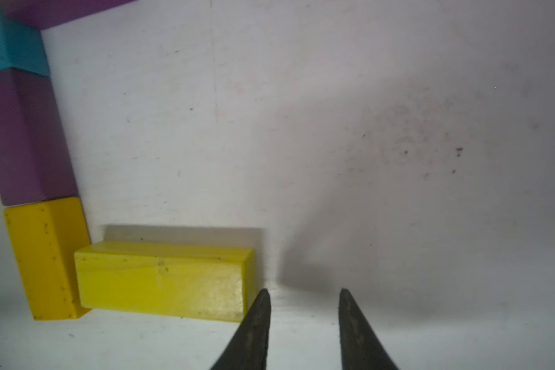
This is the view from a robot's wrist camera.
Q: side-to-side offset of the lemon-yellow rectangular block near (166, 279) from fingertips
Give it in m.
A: Estimate: 0.064 m left.
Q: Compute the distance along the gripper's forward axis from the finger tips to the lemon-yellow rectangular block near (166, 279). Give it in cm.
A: About 0.6 cm.
